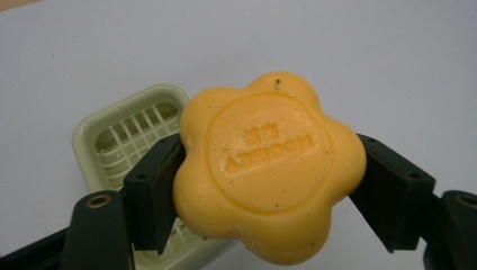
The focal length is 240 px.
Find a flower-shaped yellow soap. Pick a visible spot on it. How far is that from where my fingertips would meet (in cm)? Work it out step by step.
Where the fingertips would meet: pixel (260, 149), depth ≈ 11.2 cm
Flower-shaped yellow soap: pixel (273, 165), depth ≈ 6.7 cm
Ahead = object depth - fingertip depth = 6.7 - 11.2 = -4.5 cm
Right of the fingertips ≈ -0.1 cm
Down from the fingertips ≈ 0.2 cm
Total distance = √(ahead² + right² + down²) = √((-4.5)² + (-0.1)² + 0.2²) = 4.5 cm
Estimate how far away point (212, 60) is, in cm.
24.3
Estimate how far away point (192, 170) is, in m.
0.069
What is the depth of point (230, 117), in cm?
7.2
